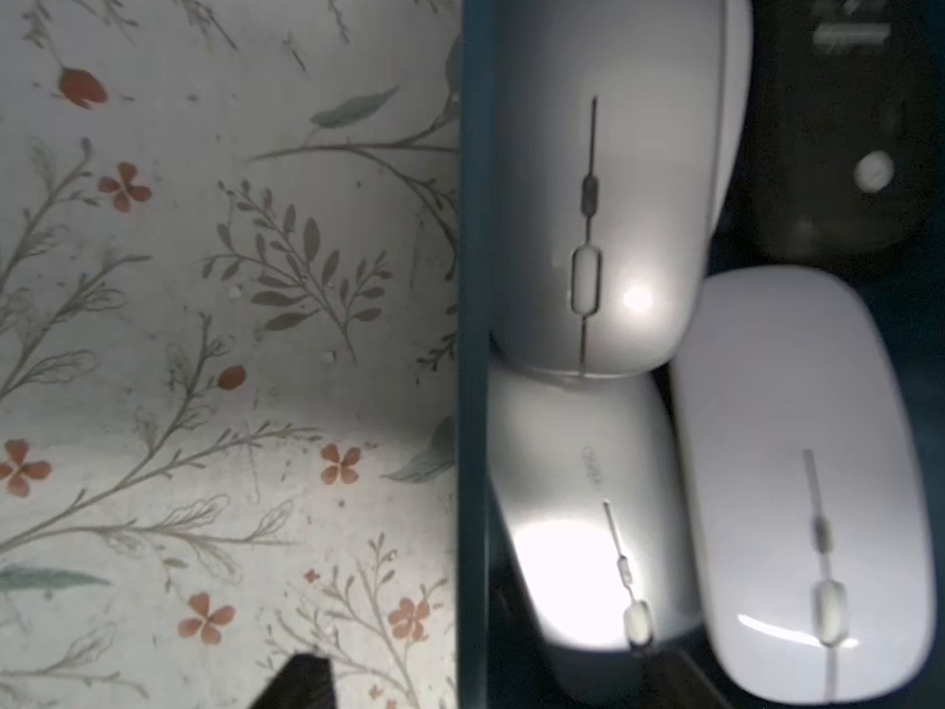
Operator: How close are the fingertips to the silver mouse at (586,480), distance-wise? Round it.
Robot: 7 cm
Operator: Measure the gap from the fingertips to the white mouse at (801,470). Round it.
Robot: 10 cm
